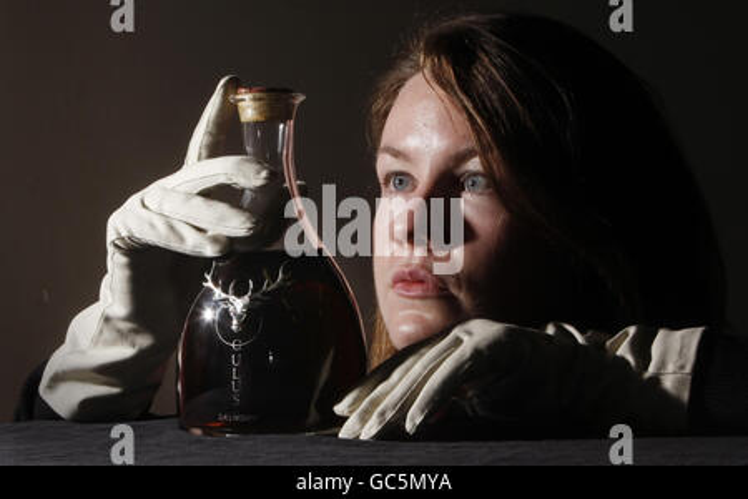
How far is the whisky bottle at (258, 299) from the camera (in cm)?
139.5
